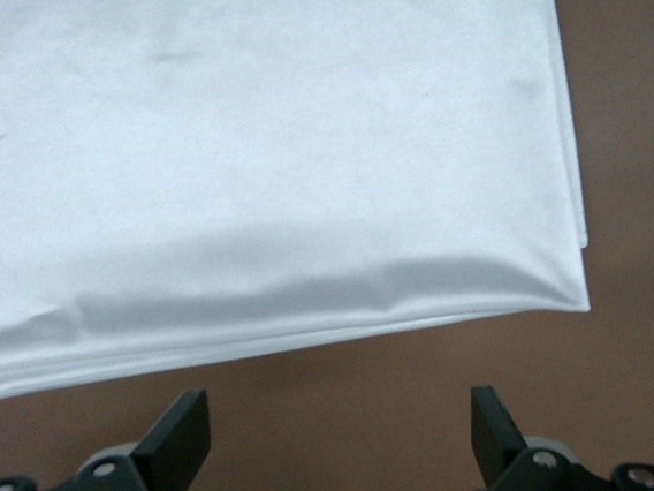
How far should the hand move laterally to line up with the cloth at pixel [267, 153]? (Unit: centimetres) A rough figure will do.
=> left by 6 centimetres
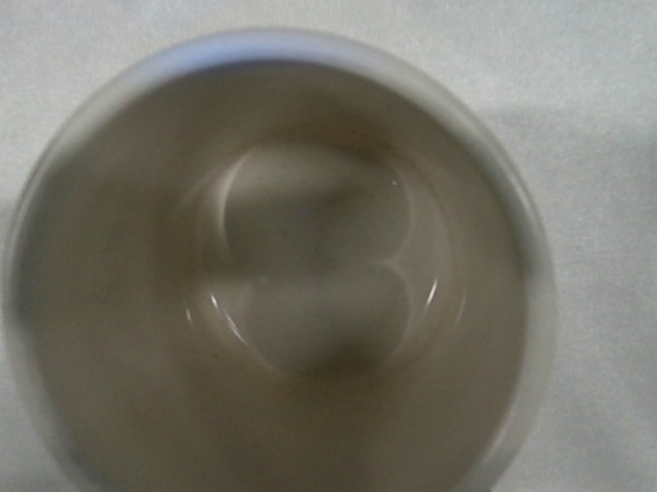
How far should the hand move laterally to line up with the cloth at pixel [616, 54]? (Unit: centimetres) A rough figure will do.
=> right by 9 centimetres
